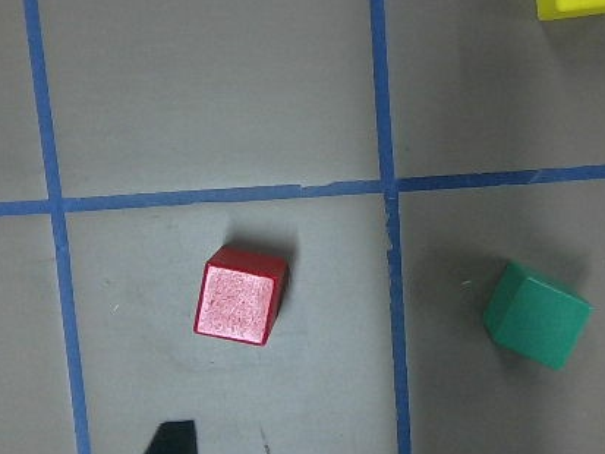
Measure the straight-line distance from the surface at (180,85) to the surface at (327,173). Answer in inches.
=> 5 in
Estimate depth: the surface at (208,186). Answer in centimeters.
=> 49 cm
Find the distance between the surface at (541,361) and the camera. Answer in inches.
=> 17 in
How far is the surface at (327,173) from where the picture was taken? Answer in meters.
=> 0.48 m
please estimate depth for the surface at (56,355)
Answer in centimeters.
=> 52 cm
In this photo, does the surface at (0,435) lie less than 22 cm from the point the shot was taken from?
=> nope
